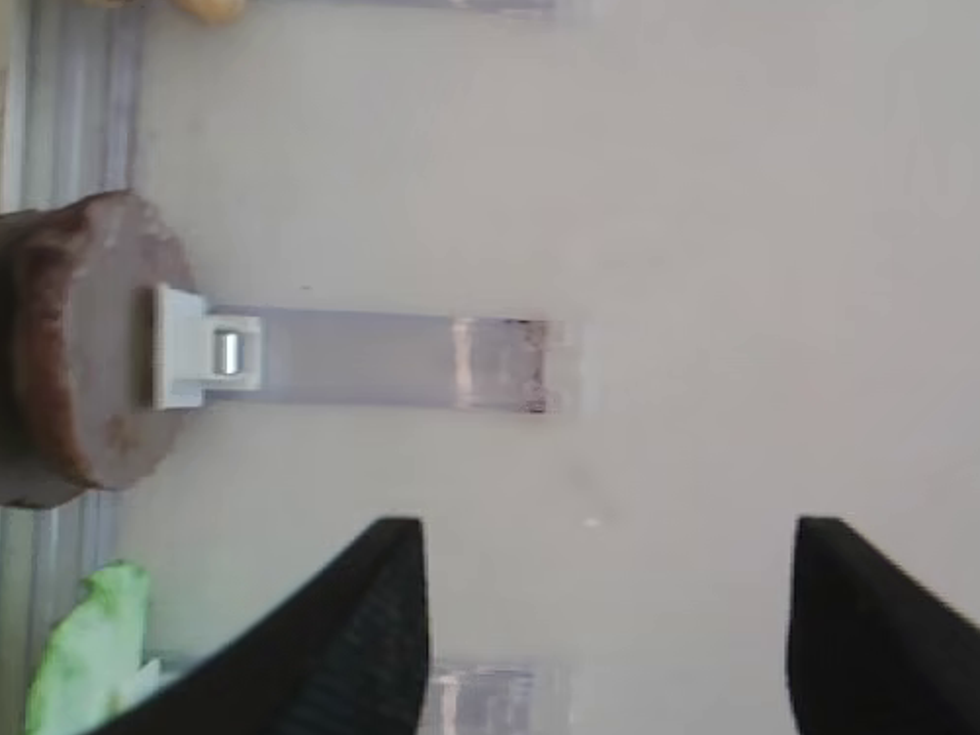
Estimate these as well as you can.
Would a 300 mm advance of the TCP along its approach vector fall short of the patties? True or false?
false
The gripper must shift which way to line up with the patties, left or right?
left
